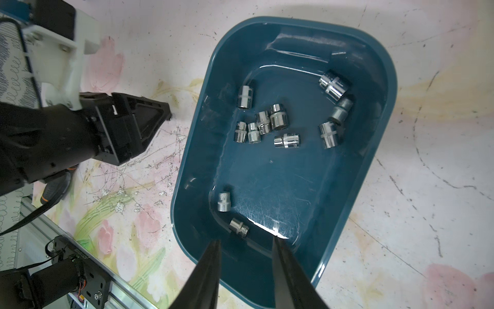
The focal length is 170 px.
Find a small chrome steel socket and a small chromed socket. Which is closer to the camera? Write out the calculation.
Small chrome steel socket: at (278, 117), depth ≈ 20.3 cm
Small chromed socket: at (240, 132), depth ≈ 22.3 cm
Depths: 20.3 < 22.3
Closer: small chrome steel socket
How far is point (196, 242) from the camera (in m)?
0.21
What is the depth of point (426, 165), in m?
0.17
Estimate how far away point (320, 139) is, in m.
0.20
